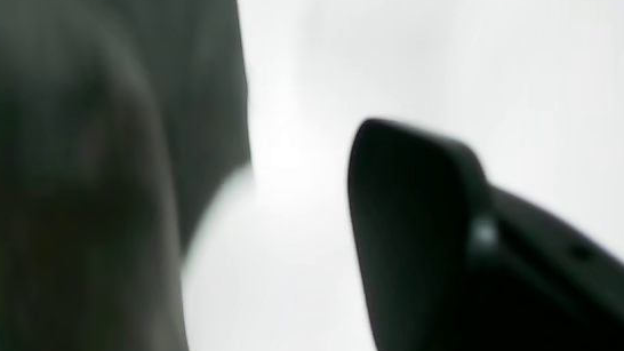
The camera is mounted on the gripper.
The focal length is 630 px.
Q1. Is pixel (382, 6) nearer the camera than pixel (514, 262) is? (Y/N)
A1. N

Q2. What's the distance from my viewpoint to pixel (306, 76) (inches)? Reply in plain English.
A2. Pixel (306, 76) sits about 9.1 inches away.

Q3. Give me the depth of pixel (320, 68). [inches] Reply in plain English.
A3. It's 9.2 inches away.

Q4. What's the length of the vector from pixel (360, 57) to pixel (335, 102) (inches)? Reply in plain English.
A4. Just about 0.7 inches.

